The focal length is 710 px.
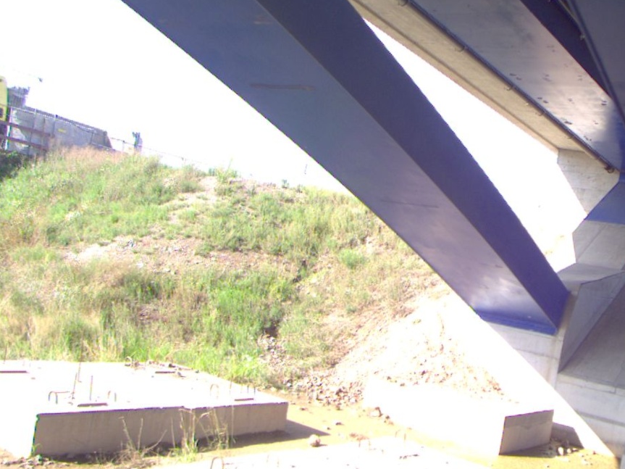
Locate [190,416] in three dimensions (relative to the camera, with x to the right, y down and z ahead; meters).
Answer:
(-1.58, 2.32, 9.73)

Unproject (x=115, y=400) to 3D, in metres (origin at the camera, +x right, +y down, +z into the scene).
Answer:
(-2.40, 2.01, 9.34)

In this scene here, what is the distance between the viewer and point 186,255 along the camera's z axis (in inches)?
797

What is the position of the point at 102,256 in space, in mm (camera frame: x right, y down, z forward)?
(-5425, 632, 20432)

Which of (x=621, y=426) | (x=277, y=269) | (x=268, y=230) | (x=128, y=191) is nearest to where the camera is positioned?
(x=621, y=426)

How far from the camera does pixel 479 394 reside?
13.4 m

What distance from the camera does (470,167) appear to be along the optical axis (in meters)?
10.7

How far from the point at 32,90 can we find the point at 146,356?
2149cm

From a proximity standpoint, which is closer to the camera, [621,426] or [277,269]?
[621,426]

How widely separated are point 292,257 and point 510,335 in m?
8.18

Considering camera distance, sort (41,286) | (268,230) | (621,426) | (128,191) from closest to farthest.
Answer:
1. (621,426)
2. (41,286)
3. (268,230)
4. (128,191)

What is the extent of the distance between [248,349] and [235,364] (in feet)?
6.25

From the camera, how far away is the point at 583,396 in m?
13.4

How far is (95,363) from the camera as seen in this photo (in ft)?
38.8

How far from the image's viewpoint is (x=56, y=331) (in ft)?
46.7

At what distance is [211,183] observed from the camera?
25.0 metres

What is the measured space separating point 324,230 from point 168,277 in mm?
5838

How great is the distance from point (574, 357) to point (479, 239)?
443cm

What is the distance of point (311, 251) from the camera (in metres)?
21.8

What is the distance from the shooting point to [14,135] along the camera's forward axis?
33.1 metres

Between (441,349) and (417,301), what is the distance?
2.63m

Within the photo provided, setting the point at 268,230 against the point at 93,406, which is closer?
the point at 93,406

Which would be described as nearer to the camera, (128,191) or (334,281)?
(334,281)
